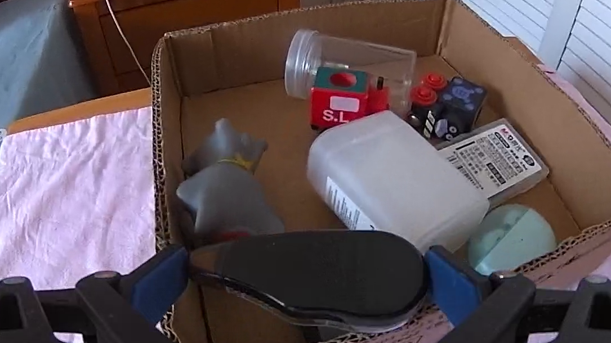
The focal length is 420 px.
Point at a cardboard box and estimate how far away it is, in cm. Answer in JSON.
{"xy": [225, 69], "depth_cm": 32.4}
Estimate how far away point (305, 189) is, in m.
0.264
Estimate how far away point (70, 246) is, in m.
0.246
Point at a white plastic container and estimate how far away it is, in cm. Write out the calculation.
Position in the image: (375, 171)
Edges: (329, 129), (456, 248)
Size in the image = sqrt((456 - 329)^2 + (248 - 129)^2) = 174 px
Real size ≈ 9.2 cm
Distance = focal length * real size / size in the image = 420 * 9.2 / 174 = 22.2 cm
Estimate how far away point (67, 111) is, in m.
0.345
